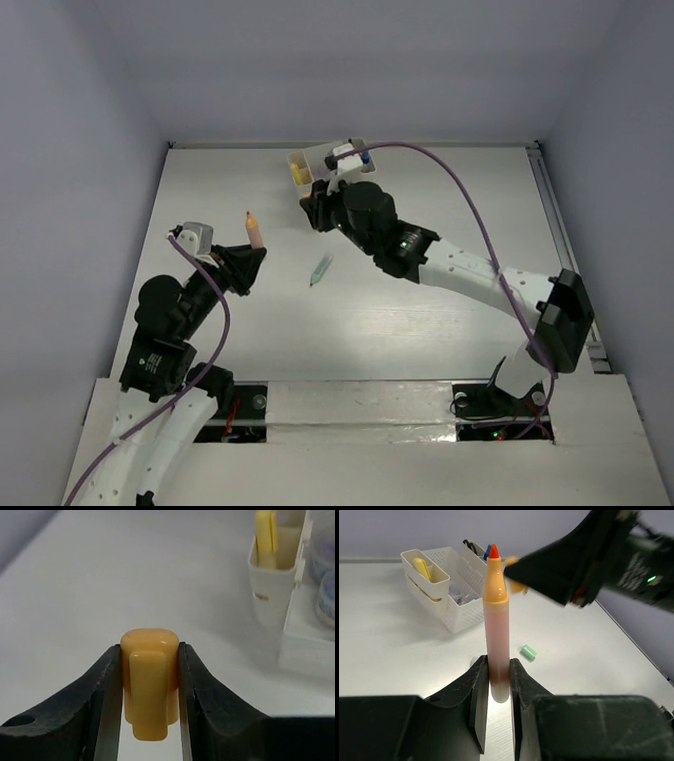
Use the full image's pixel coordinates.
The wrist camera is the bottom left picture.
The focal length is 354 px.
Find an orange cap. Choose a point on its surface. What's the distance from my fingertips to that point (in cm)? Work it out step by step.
Where the fingertips would meet: at (151, 654), depth ≈ 14.9 cm
Orange cap: at (147, 695), depth ≈ 13.5 cm
Ahead = object depth - fingertip depth = 13.5 - 14.9 = -1.4 cm
Right of the fingertips ≈ -0.1 cm
Down from the fingertips ≈ 1.4 cm
Total distance = sqrt(ahead^2 + right^2 + down^2) = sqrt((-1.4)^2 + (-0.1)^2 + 1.4^2) = 2.0 cm
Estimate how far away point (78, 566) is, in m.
0.57
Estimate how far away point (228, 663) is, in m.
0.43
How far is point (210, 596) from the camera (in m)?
0.49
